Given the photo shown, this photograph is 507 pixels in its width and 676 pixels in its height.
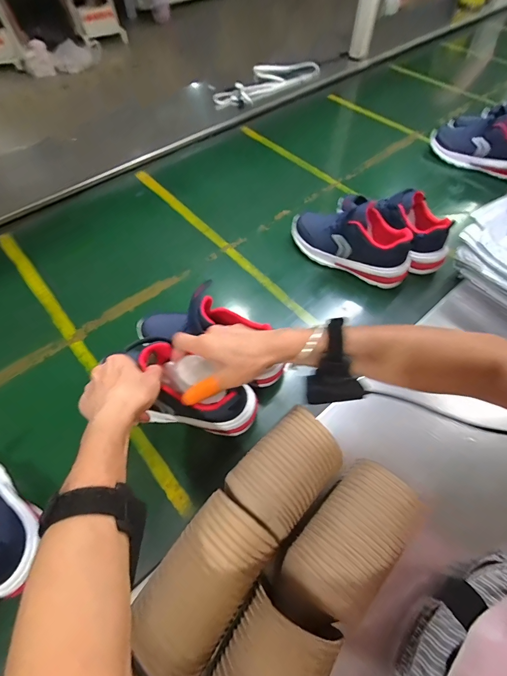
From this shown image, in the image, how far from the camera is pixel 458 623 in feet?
1.019

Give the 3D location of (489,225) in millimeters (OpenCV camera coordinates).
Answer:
(415, -198, 570)

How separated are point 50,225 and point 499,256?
0.914 m

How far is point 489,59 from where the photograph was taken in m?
1.038

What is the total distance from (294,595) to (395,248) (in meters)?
0.503

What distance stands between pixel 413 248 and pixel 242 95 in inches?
29.07

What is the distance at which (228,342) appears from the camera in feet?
1.185

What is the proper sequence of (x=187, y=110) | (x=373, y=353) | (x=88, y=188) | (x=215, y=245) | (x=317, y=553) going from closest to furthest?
1. (x=317, y=553)
2. (x=373, y=353)
3. (x=215, y=245)
4. (x=88, y=188)
5. (x=187, y=110)

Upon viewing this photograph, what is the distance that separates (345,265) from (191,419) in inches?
16.19

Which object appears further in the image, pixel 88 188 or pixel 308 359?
pixel 88 188

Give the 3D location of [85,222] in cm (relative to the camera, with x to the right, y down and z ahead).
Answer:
(-39.0, -26.9, 75.3)

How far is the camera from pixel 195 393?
1.215 ft

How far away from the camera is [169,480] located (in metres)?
0.454

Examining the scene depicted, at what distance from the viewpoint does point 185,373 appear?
389 millimetres

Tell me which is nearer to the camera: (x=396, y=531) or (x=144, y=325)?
(x=396, y=531)

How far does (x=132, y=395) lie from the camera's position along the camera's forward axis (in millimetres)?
320

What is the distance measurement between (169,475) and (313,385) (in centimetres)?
24.6

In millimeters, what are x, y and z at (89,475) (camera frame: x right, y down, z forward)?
(-124, 104, 245)

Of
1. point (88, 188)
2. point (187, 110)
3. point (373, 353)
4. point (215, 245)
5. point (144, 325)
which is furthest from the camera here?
point (187, 110)

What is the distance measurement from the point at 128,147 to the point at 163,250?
1.238 meters

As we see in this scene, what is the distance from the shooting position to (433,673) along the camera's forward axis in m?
0.295

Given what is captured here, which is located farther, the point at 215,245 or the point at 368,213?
the point at 215,245

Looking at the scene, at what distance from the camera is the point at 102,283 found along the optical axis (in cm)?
67.4
